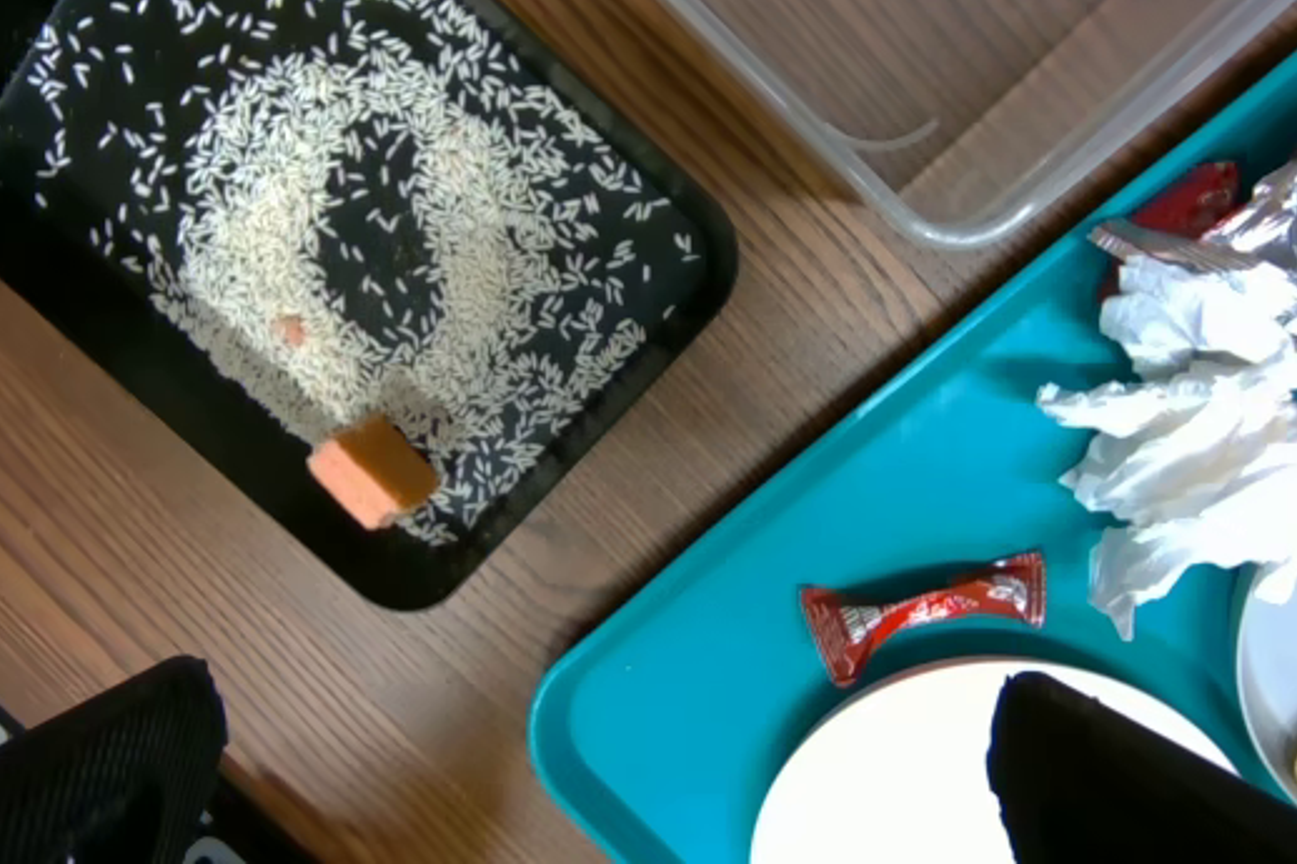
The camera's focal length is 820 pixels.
Prompt: Horizontal direction for moving the plate at x=882, y=787 to the orange cube at x=374, y=474? (left/right)
Response: Left

Prompt: To bring the small red packet at x=997, y=589 to the orange cube at x=374, y=474, is the motion to the right or to the left in the image?
Response: Left

Prompt: Is the measured width of the orange cube at x=374, y=474 above 0.02 metres? Return a boolean.
Response: True

Prompt: For moving the orange cube at x=374, y=474 to the plate at x=882, y=787, state the direction in the image: up or down.
Response: Down

Prompt: Judging by the image, which way, down or up, should the plate at x=882, y=787 go to reach the small red packet at x=997, y=589?
Response: Up

